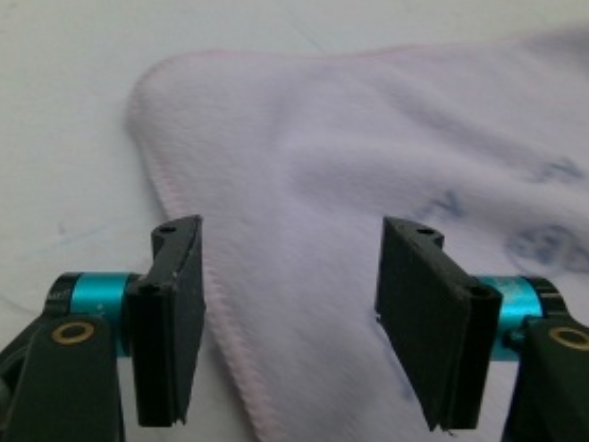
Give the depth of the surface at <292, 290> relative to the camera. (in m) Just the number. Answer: 0.106
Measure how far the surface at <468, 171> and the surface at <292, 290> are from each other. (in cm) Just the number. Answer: 7.6
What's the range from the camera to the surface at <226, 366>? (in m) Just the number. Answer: 0.110
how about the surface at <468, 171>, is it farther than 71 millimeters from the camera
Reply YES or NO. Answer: YES
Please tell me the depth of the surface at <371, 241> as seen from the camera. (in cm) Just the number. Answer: 12.9
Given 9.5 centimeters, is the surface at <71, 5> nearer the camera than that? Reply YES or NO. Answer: NO
